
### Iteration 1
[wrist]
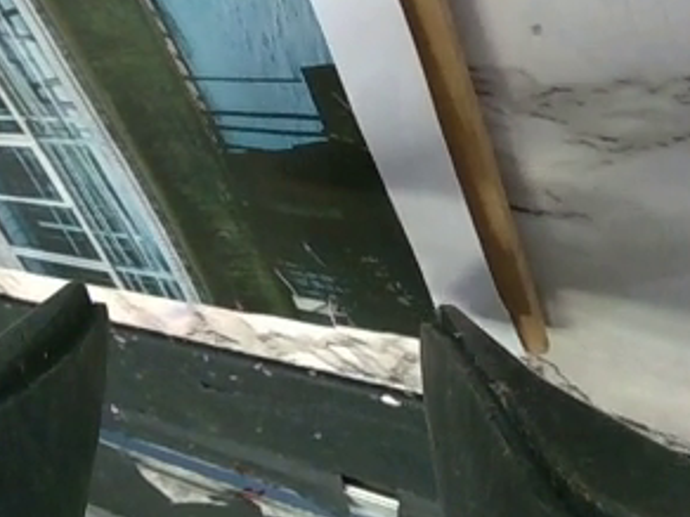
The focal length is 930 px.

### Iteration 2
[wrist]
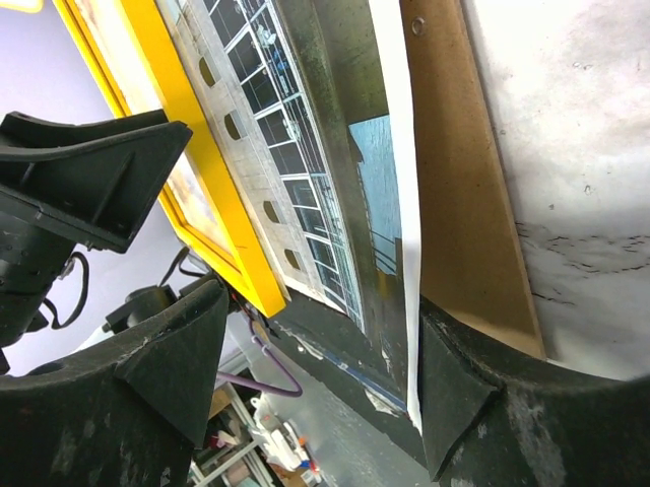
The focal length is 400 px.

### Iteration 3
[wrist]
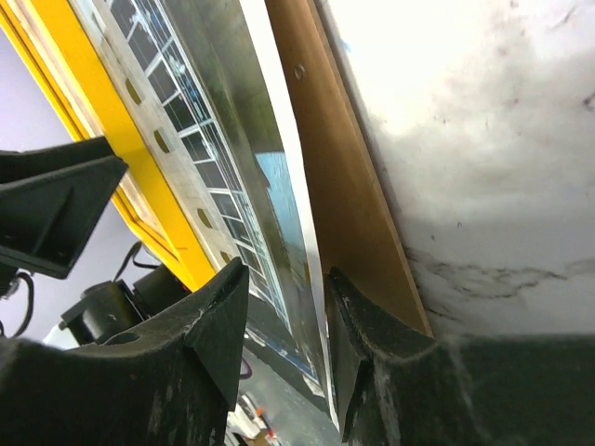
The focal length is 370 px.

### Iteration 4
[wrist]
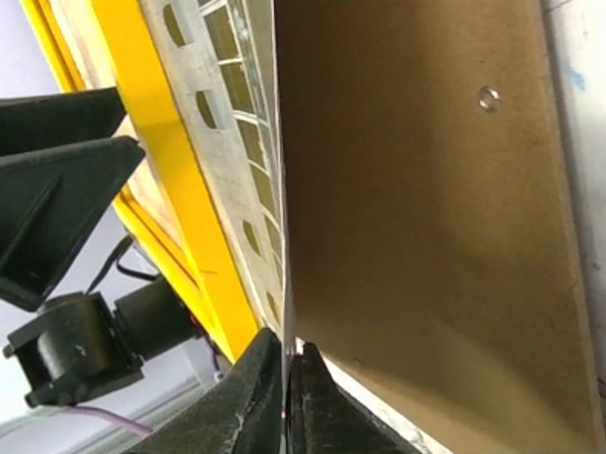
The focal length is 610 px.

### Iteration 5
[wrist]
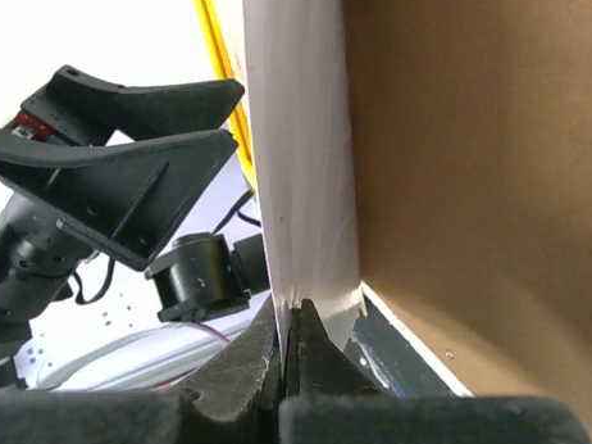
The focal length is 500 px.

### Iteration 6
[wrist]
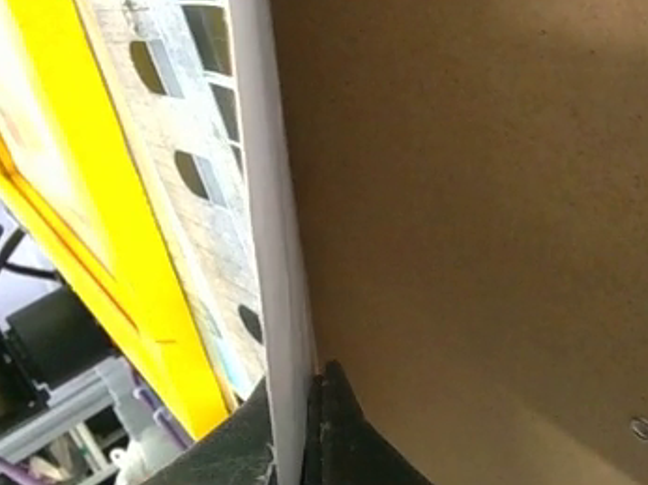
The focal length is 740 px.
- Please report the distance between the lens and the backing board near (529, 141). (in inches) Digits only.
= 4.3
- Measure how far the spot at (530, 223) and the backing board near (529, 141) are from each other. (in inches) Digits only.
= 0.6
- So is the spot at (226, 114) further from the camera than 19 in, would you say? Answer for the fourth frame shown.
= No.
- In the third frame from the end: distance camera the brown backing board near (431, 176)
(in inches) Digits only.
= 5.3
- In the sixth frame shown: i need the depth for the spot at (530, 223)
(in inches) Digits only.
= 4.6
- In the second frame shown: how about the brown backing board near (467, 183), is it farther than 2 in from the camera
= Yes.
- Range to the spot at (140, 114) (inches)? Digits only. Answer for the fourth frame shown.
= 11.5
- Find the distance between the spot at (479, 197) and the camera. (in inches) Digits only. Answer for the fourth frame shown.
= 4.9
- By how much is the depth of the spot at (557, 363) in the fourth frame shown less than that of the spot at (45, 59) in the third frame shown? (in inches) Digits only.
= 13.1
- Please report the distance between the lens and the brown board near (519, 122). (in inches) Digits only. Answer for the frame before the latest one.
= 4.9
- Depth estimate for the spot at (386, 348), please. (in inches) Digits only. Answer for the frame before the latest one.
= 13.2
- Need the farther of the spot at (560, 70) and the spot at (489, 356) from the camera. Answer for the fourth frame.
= spot at (489, 356)
